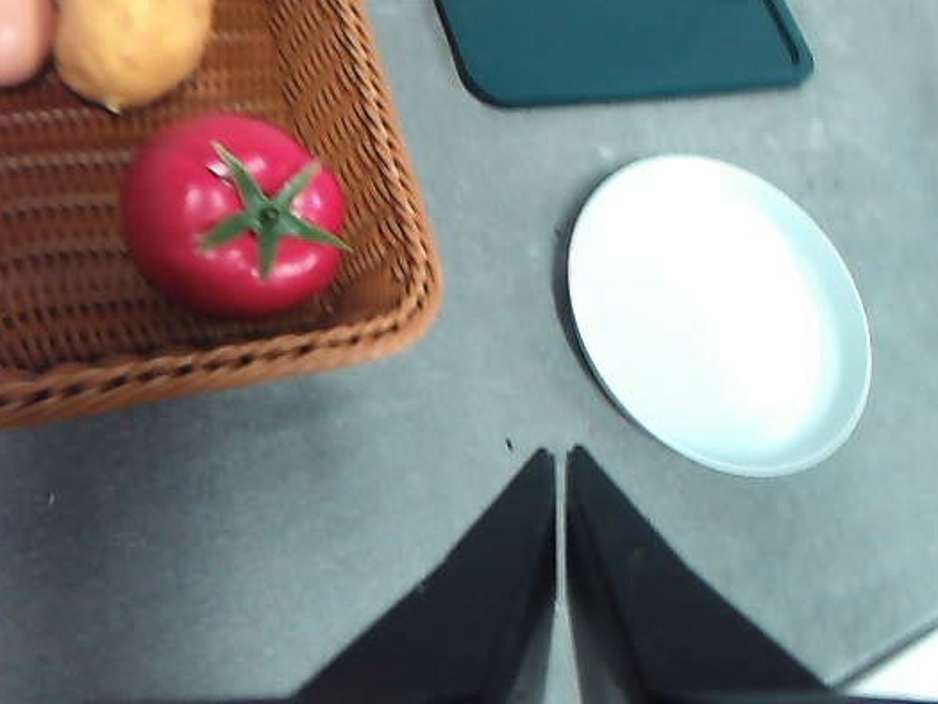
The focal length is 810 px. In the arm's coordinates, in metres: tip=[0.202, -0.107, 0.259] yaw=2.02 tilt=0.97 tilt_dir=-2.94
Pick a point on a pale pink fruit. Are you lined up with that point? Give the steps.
Pale pink fruit: at (11, 22)
Going straight down, the gripper lands at: (354, 674)
Error right in the picture: about -0.175 m
Error up in the picture: about 0.223 m
Picture right, in the arm's axes = (cos(yaw), sin(yaw)) = (cos(2.02), sin(2.02)) = (-0.434, 0.901)
Picture up, in the arm's axes = (-sin(yaw), cos(yaw)) = (-0.901, -0.434)
Move = error right * picture right + error up * picture up = -0.175 * (-0.434, 0.901) + 0.223 * (-0.901, -0.434) = (-0.125, -0.254) m
Target = tip + move = (0.202, -0.107) + (-0.125, -0.254) = (0.077, -0.361) m
Length of the move = sqrt((-0.125)^2 + (-0.254)^2) = 0.283 m
Lined up (within 0.02 m)? 0.283 >= 0.02, so no
